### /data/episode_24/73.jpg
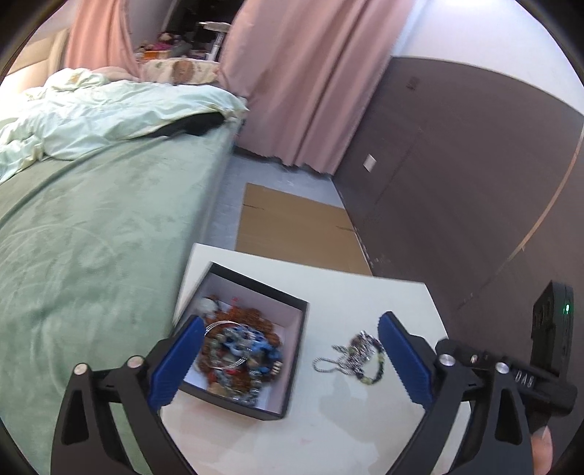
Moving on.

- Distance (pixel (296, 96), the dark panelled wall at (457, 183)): 1157 millimeters
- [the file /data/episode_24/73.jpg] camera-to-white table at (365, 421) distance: 186 millimeters
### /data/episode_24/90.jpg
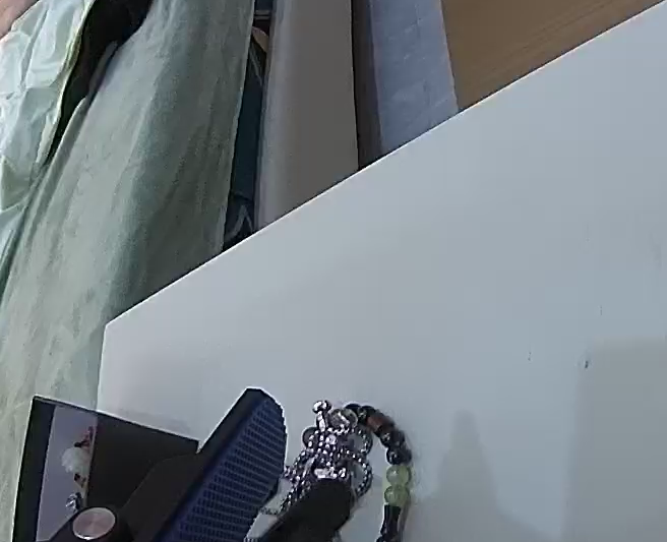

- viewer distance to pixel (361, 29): 1211 millimeters
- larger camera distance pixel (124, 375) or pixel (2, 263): pixel (2, 263)
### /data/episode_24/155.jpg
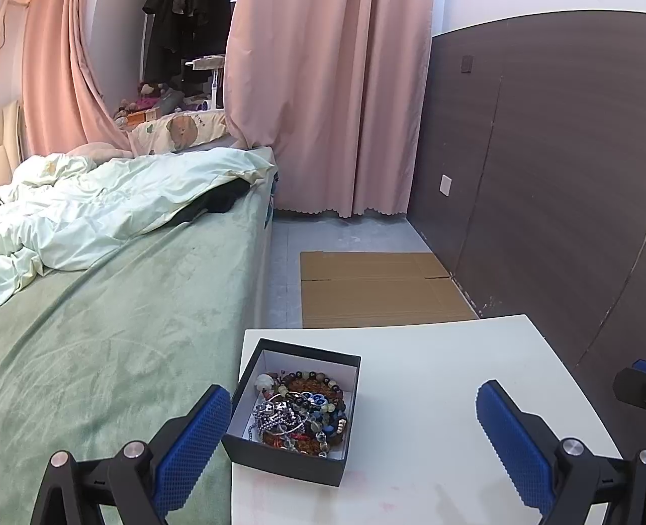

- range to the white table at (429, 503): 206 millimeters
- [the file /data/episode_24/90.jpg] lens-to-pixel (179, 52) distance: 663 millimeters
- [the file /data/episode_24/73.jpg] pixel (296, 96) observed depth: 1329 millimeters
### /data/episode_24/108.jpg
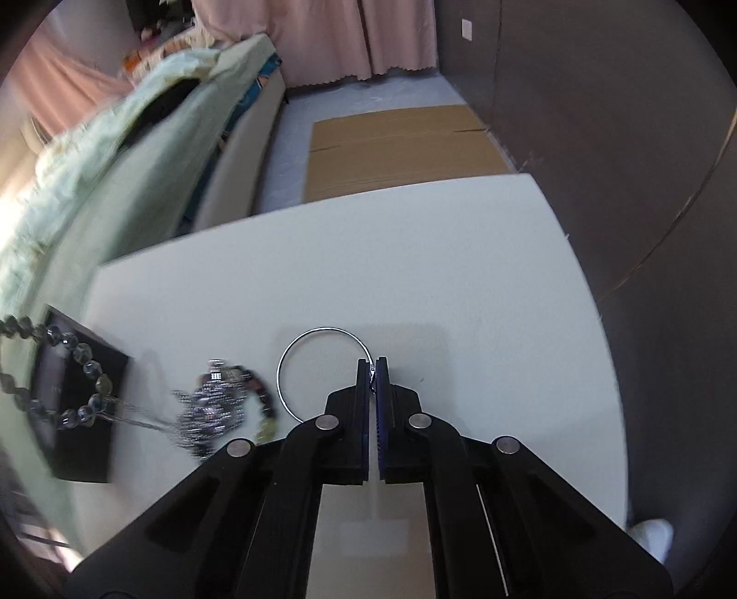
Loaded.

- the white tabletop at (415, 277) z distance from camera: 153 millimeters
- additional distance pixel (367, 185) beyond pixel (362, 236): 665 millimeters
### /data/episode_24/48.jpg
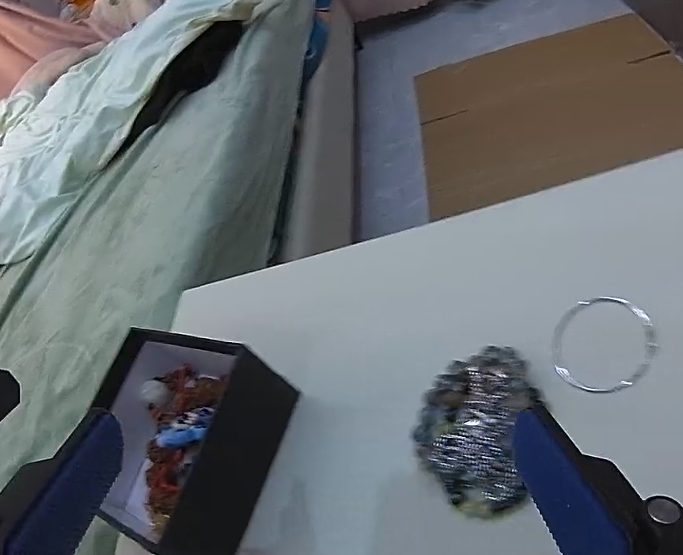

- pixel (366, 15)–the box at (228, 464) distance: 1625 millimeters
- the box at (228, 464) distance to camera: 233 millimeters
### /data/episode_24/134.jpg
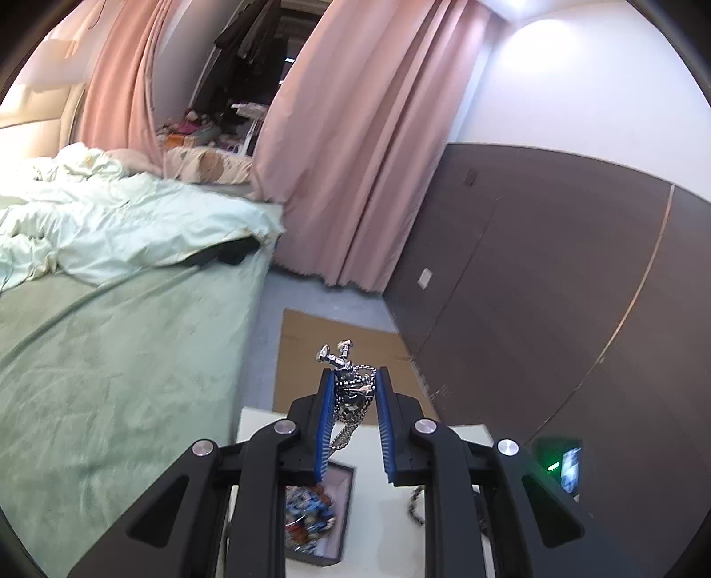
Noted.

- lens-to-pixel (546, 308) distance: 737 millimeters
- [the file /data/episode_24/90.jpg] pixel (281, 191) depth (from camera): 711 millimeters
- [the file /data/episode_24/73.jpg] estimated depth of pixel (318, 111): 1396 millimeters
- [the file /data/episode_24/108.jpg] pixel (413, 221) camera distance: 169 millimeters
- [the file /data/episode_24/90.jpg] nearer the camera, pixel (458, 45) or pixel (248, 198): pixel (248, 198)
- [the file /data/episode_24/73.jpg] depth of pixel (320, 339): 258 millimeters
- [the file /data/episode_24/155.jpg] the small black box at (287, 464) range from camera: 216 millimeters
